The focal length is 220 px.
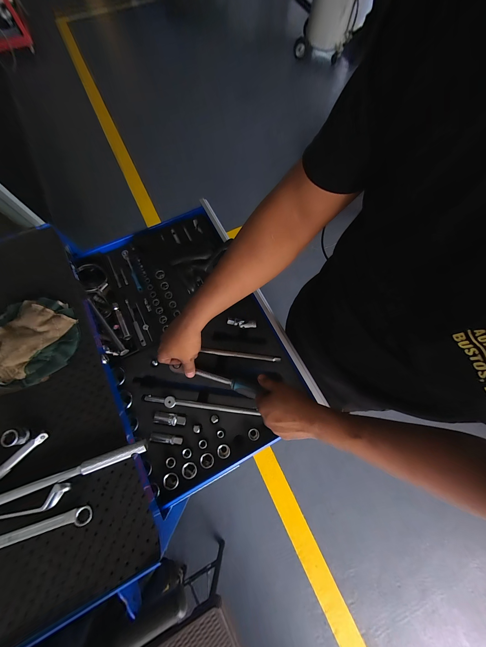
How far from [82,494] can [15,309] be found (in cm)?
35.6

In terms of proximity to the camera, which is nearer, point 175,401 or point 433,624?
point 175,401

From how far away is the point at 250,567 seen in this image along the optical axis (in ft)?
3.23

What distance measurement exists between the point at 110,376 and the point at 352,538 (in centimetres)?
138.3

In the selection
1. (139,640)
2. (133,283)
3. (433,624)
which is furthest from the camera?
(433,624)

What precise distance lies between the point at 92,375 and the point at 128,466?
6.75 inches

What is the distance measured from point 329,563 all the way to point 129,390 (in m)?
1.29

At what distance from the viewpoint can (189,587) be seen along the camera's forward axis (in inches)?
34.76

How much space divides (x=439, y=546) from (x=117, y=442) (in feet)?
5.31

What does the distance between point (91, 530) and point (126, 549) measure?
61mm

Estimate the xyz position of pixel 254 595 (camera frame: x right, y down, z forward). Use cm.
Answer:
(4.9, 114.0, 94.1)

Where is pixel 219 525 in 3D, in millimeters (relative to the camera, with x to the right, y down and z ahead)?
(-110, 951, 1056)

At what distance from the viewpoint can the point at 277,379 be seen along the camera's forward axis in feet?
1.60

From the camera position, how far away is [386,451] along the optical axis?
0.968ft

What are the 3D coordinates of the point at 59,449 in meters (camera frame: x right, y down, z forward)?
(-0.298, 0.206, 0.366)

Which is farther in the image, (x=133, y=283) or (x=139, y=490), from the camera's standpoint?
(x=133, y=283)

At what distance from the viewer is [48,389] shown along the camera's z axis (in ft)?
1.30

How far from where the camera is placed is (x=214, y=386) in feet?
1.58

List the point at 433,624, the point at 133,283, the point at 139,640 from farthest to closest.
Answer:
the point at 433,624 → the point at 133,283 → the point at 139,640

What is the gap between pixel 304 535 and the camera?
1.08 m

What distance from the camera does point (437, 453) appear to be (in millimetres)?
278

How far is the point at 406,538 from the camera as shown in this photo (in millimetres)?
1105

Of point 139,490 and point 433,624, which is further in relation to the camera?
point 433,624
